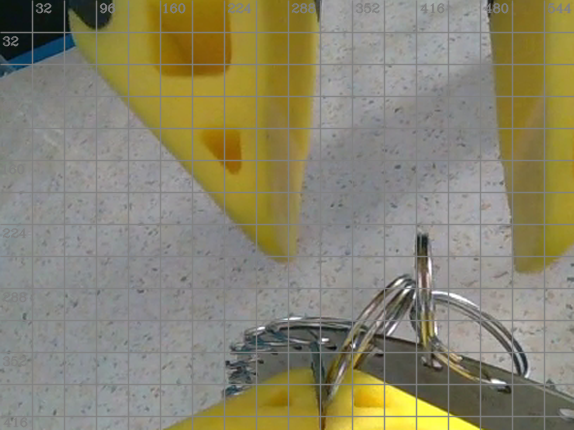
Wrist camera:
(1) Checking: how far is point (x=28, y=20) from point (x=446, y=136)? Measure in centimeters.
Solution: 64 centimeters.
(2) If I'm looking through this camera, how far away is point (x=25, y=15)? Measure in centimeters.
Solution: 73 centimeters.
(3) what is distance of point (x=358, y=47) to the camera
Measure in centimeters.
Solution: 41 centimeters.
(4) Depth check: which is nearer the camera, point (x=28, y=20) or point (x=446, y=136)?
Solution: Point (x=446, y=136).
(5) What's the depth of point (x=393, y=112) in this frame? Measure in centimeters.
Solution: 35 centimeters.
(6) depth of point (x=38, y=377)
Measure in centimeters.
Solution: 34 centimeters.
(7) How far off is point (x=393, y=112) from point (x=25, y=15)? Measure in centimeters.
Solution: 60 centimeters.
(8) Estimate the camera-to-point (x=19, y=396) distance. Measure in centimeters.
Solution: 34 centimeters.
